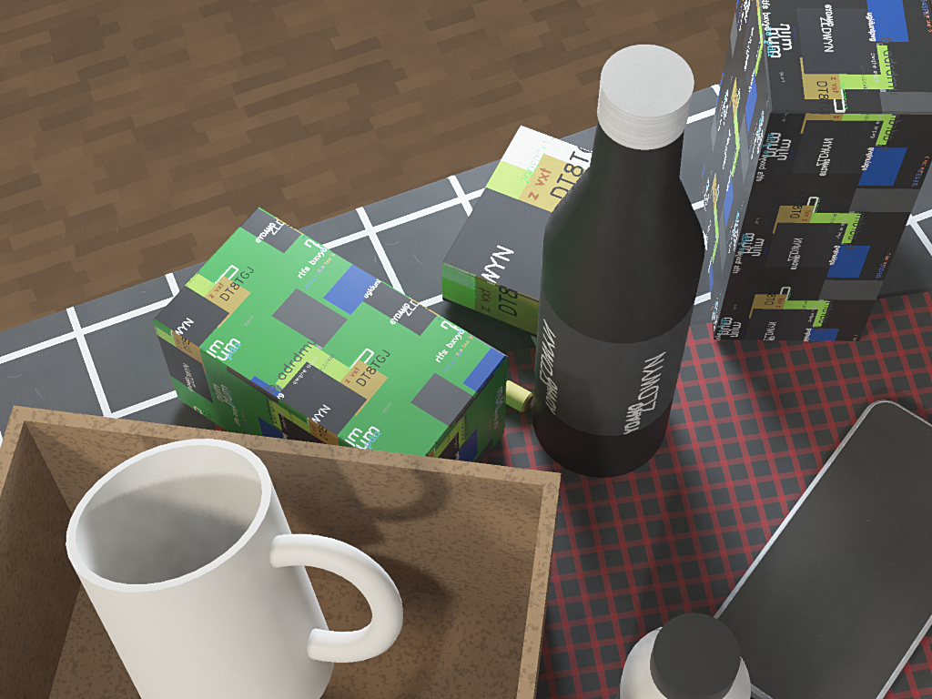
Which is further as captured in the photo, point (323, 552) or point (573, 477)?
point (573, 477)

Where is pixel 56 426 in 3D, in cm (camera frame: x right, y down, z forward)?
(-14.8, 2.8, 58.6)

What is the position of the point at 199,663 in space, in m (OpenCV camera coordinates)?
(-0.084, 0.099, 0.510)

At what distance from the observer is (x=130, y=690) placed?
0.656m

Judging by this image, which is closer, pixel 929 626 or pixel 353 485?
pixel 353 485

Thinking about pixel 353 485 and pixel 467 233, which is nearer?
pixel 353 485

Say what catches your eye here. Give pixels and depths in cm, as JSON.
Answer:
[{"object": "box", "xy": [327, 353], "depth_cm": 65.8}, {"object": "bottle", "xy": [620, 276], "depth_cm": 57.7}]

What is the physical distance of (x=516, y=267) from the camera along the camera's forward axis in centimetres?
72.4

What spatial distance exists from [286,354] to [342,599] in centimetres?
10.6

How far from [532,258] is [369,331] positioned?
9.9 cm

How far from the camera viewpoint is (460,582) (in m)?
0.661

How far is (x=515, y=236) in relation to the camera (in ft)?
2.402

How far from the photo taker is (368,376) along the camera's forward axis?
2.142 feet

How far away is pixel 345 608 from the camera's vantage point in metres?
0.673

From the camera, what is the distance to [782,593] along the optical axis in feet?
2.197

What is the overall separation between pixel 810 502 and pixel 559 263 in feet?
0.587

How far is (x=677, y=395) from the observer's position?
2.384 ft

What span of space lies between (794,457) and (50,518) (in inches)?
12.46
